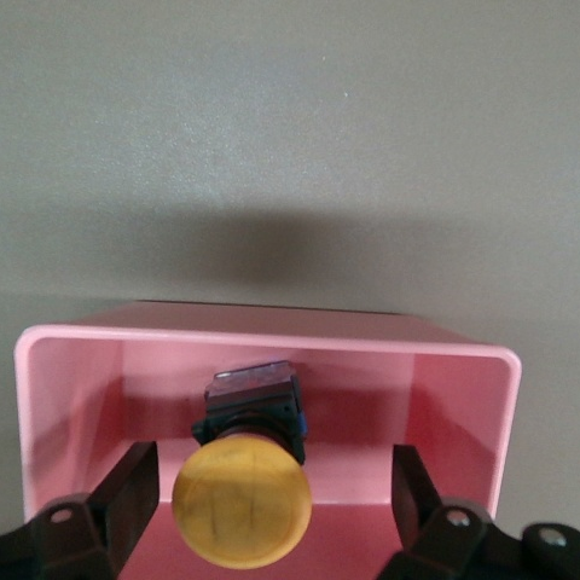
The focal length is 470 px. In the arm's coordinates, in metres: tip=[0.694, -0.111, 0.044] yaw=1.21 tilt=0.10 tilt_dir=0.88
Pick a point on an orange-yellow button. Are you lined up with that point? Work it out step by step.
Orange-yellow button: at (241, 492)
Spot straight below the gripper: (279, 462)
Error right in the image ~ -0.011 m
Error up in the image ~ 0.011 m, after correcting for the viewing angle (in raw pixels, the point is below the landing spot)
Image right, in the arm's axes = (cos(yaw), sin(yaw)) = (cos(1.21), sin(1.21)) = (0.353, 0.936)
Image up, in the arm's axes = (-sin(yaw), cos(yaw)) = (-0.936, 0.353)
Move = error right * image right + error up * image up = -0.011 * (0.353, 0.936) + 0.011 * (-0.936, 0.353) = (-0.014, -0.006) m
Target = tip + move = (0.694, -0.111) + (-0.014, -0.006) = (0.680, -0.117) m
Distance to move = sqrt((-0.014)**2 + (-0.006)**2) = 0.015 m
Lined up (within 0.02 m)? 0.015 < 0.02, so yes
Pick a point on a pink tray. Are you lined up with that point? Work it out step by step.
Pink tray: at (117, 377)
Spot straight below the gripper: (279, 462)
Error right in the image ~ -0.064 m
Error up in the image ~ 0.021 m
Image right, in the arm's axes = (cos(yaw), sin(yaw)) = (cos(1.21), sin(1.21)) = (0.353, 0.936)
Image up, in the arm's axes = (-sin(yaw), cos(yaw)) = (-0.936, 0.353)
Move = error right * image right + error up * image up = -0.064 * (0.353, 0.936) + 0.021 * (-0.936, 0.353) = (-0.042, -0.052) m
Target = tip + move = (0.694, -0.111) + (-0.042, -0.052) = (0.652, -0.163) m
Distance to move = sqrt((-0.042)**2 + (-0.052)**2) = 0.067 m
Lined up (within 0.02 m)? 0.067 >= 0.02, so no
